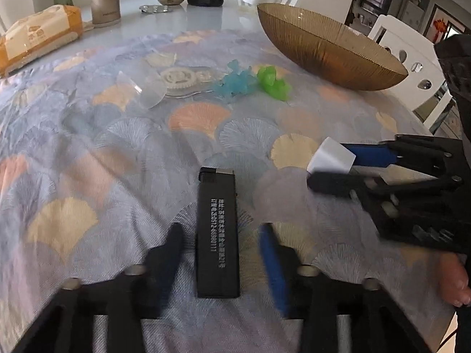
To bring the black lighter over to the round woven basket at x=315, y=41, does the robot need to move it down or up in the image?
Up.
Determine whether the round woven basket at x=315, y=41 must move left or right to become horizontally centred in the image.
Left.
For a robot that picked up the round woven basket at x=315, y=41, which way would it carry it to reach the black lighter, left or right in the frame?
Left.
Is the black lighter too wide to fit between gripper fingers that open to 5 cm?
No.
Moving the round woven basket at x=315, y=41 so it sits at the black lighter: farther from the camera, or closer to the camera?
Closer.
